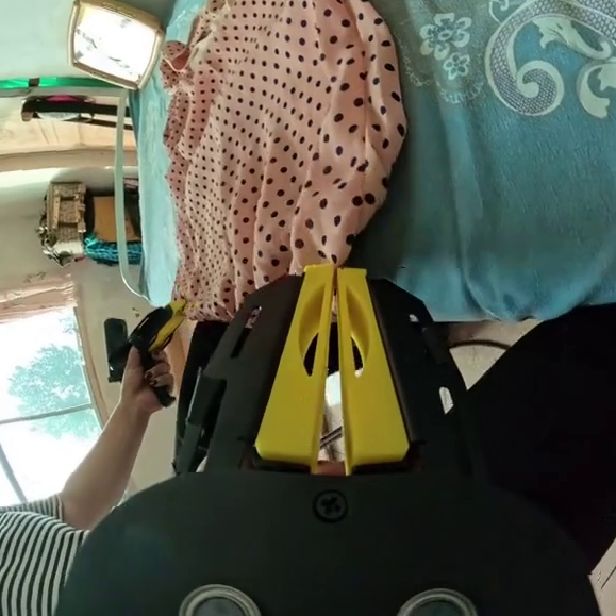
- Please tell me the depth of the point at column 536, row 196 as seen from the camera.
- The depth is 0.106 m.
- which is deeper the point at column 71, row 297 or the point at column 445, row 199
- My answer is the point at column 71, row 297.
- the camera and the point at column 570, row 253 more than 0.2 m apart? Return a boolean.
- false
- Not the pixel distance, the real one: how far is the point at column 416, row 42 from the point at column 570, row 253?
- About 0.158 m, straight-line.
